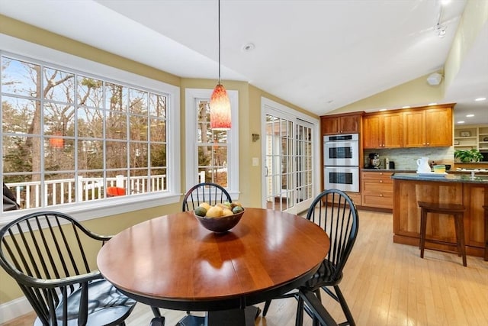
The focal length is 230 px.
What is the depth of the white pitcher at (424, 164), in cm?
326.2
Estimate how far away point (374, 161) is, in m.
5.652
